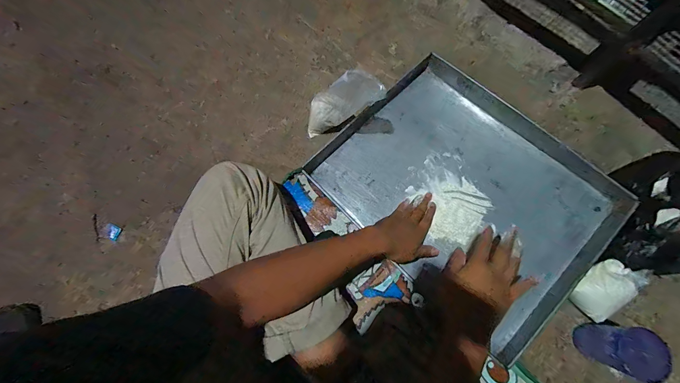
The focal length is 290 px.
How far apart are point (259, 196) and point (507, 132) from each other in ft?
1.79

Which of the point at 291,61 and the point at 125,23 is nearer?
the point at 291,61

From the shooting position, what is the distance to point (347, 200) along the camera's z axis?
1.999ft

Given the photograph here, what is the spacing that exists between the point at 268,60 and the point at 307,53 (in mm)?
98

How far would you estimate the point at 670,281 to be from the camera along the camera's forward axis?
1.775ft

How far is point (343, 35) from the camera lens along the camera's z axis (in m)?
0.75

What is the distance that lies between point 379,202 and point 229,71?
19.18 inches

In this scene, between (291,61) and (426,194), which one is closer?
(426,194)

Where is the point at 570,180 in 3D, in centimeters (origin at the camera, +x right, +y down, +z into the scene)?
(47.2, -2.4, 58.7)

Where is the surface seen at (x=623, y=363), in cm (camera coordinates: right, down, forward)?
(42.4, 25.8, 42.9)

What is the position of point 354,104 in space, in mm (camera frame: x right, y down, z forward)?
(30, -178, 588)

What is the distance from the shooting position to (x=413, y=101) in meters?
0.66

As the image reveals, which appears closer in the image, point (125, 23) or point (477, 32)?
point (477, 32)

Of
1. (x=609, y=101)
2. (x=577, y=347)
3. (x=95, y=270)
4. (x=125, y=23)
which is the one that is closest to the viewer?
(x=577, y=347)

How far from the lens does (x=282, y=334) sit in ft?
1.37

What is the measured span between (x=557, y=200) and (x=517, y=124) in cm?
18.0

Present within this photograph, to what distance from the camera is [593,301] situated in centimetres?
51.1

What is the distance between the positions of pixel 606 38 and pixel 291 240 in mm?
857

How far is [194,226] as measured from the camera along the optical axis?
0.42 meters

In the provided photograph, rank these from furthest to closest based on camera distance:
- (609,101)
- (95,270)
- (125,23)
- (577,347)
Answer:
1. (125,23)
2. (609,101)
3. (95,270)
4. (577,347)

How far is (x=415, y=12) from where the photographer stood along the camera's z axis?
76.1cm

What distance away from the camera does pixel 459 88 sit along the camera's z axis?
25.78 inches

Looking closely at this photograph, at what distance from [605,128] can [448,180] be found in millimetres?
386
